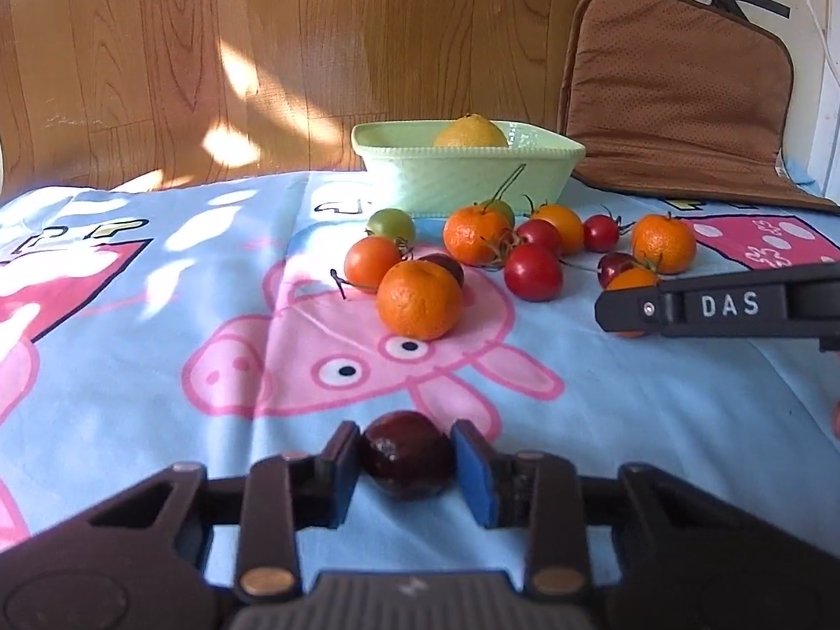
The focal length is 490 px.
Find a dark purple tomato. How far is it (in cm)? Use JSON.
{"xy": [407, 455], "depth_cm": 13.7}
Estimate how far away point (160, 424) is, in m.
0.175
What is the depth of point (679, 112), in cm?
51.5
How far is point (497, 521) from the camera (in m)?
0.104
